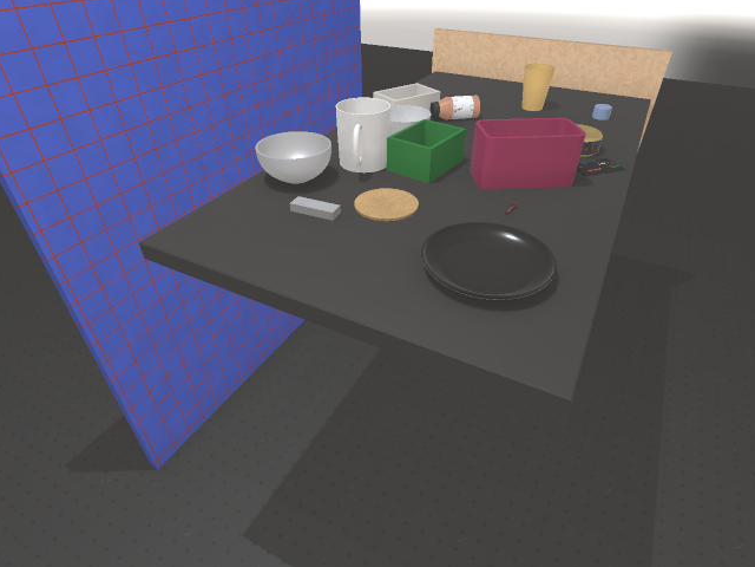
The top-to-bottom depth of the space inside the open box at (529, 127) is 79 millimeters.
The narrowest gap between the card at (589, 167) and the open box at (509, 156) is 24 millimeters.
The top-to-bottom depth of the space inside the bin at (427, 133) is 52 millimeters.
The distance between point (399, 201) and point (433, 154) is 106 millimeters.
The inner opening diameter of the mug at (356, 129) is 88 millimeters.
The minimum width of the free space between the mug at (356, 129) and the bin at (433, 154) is 7 millimeters.
